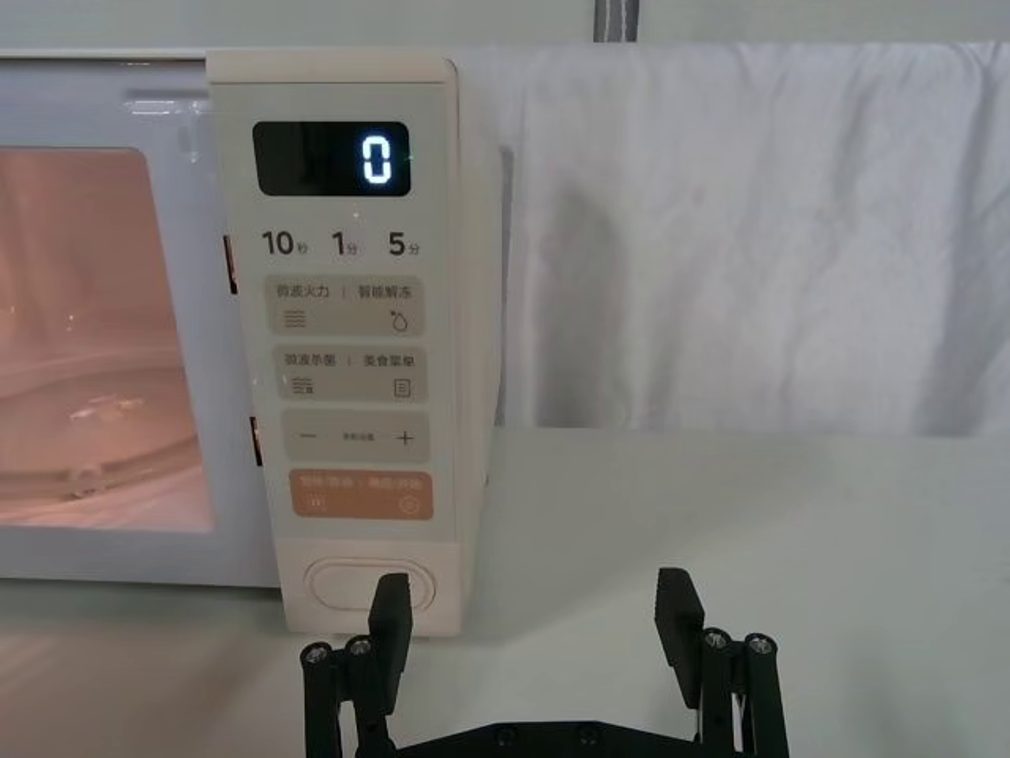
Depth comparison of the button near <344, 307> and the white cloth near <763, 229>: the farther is the white cloth.
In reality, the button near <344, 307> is 0.9 inches wide.
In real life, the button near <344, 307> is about 2.3 inches long.
